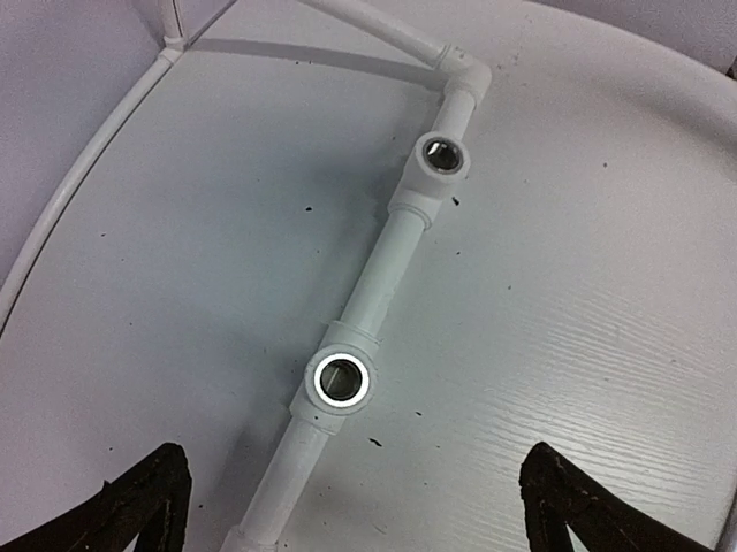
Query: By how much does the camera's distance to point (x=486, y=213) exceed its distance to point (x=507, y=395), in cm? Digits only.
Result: 5.0
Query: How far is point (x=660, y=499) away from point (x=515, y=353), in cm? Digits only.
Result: 15.5
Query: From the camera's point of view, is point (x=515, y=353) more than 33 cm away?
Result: no
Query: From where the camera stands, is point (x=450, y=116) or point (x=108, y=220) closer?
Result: point (x=450, y=116)
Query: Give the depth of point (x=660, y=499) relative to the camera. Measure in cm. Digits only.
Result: 17.8
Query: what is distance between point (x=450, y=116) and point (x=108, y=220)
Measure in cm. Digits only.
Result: 34.5
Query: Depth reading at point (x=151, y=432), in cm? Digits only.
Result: 25.7
